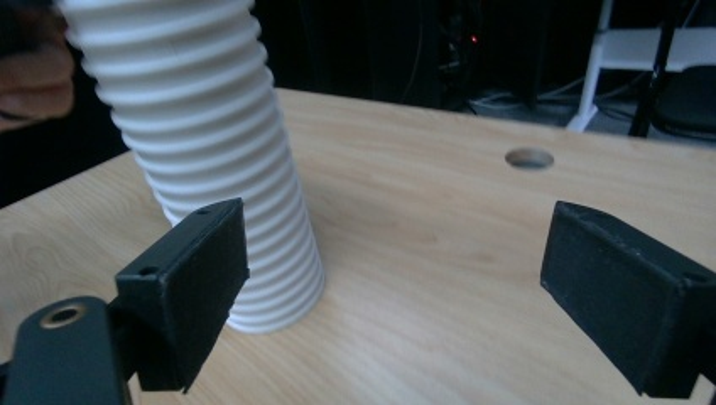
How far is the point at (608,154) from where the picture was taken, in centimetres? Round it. It's about 39 cm away.
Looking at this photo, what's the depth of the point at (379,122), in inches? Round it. About 22 in.
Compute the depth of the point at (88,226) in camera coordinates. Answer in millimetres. Somewhere near 419 mm.
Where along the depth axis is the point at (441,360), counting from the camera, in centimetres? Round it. Somewhere near 23 cm.
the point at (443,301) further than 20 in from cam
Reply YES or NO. NO
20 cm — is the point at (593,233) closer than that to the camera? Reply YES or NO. YES
